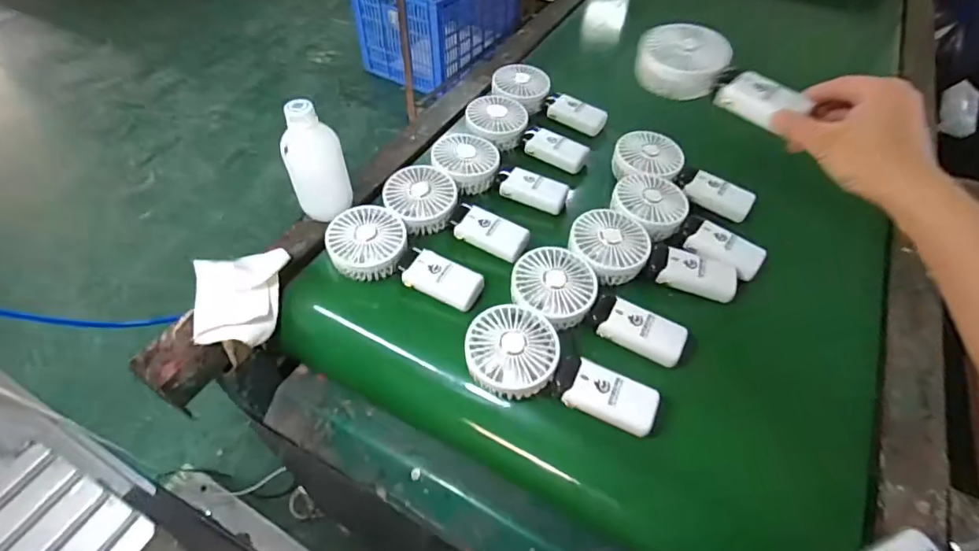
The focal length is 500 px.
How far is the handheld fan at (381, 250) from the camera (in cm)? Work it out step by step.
Edges: (325, 233), (483, 279)
Actual span ≈ 18.8 cm
Span in the image = √((483 - 325)² + (279 - 233)²) = 165 px
Depth = focal length · actual span / span in the image = 500 · 18.8 / 165 = 57.0 cm
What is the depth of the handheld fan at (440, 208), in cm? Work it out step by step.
Edges: (391, 176), (514, 262)
Actual span ≈ 18.0 cm
Span in the image = √((514 - 391)² + (262 - 176)²) = 150 px
Depth = focal length · actual span / span in the image = 500 · 18.0 / 150 = 60.0 cm
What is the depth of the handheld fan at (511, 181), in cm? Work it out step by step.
Edges: (434, 143), (560, 213)
Actual span ≈ 19.1 cm
Span in the image = √((560 - 434)² + (213 - 143)²) = 144 px
Depth = focal length · actual span / span in the image = 500 · 19.1 / 144 = 66.3 cm
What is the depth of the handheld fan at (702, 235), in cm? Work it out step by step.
Edges: (619, 180), (752, 277)
Actual span ≈ 19.9 cm
Span in the image = √((752 - 619)² + (277 - 180)²) = 165 px
Depth = focal length · actual span / span in the image = 500 · 19.9 / 165 = 60.3 cm
